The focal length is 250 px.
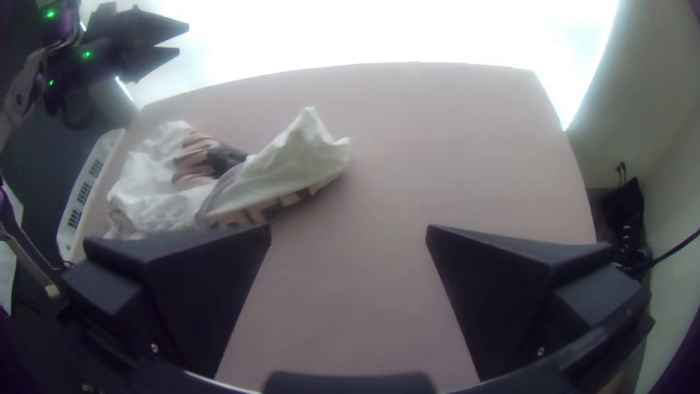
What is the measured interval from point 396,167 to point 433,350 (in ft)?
0.79

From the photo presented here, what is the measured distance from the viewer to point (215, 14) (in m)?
0.53

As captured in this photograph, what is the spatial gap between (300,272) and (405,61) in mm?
431

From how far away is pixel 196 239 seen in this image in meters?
0.06

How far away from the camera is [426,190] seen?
12.30 inches

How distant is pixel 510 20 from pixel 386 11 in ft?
1.01

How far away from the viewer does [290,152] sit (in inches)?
10.51

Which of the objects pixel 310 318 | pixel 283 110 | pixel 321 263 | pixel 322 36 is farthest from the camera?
pixel 322 36

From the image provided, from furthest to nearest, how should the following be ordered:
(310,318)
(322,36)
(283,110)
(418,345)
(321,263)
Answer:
(322,36) > (283,110) > (321,263) > (310,318) > (418,345)

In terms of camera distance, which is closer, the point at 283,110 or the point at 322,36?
the point at 283,110

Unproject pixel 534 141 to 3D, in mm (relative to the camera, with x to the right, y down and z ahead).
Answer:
(290, -40, 316)

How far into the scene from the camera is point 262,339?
237mm

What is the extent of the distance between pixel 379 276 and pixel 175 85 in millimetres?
989

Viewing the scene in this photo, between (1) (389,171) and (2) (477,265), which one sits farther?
(1) (389,171)

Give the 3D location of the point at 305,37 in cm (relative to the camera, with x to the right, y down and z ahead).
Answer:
(-11.9, -33.9, 58.6)

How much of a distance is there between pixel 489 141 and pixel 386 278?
0.806 ft

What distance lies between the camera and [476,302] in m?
0.07

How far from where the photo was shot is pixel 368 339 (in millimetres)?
224

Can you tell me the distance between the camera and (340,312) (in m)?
0.25

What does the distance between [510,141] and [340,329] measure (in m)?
0.35

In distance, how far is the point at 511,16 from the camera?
0.42 m

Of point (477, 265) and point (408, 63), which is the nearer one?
point (477, 265)

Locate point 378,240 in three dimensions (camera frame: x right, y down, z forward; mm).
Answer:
(33, 87, 289)
